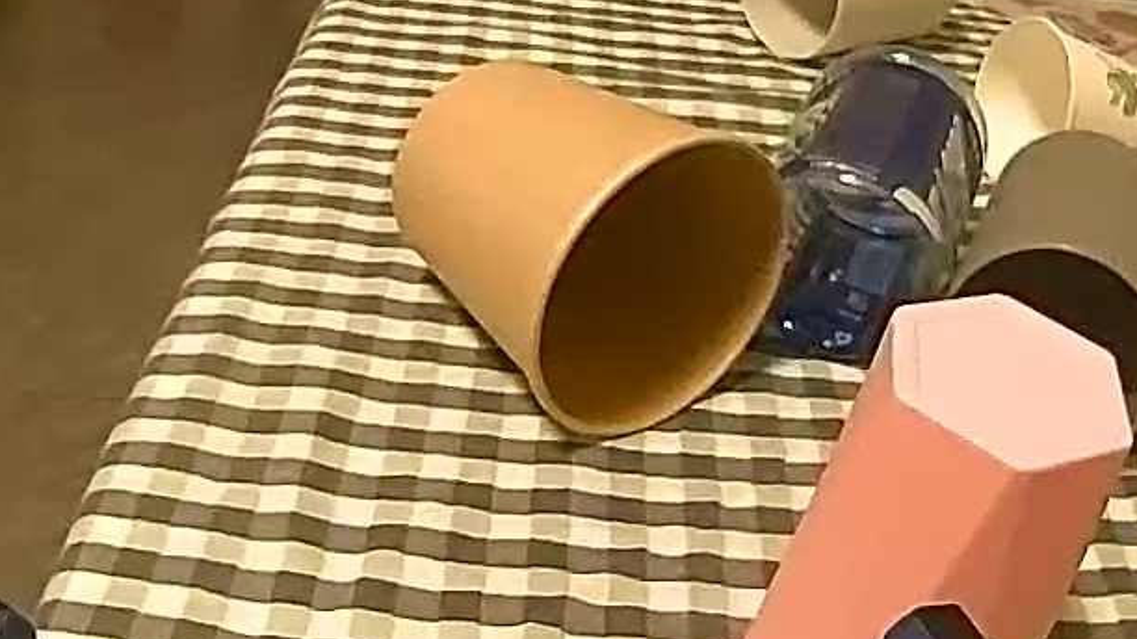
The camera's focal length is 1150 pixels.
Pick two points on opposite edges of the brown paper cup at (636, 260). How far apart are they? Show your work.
Real span ~ 11.4 cm
Opposite edges: (479, 67), (725, 369)
Apparent span = sqrt((725 - 479)**2 + (369 - 67)**2) = 390 px
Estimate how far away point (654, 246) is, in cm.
35.0
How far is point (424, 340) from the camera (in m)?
0.344
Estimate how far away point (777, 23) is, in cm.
54.7
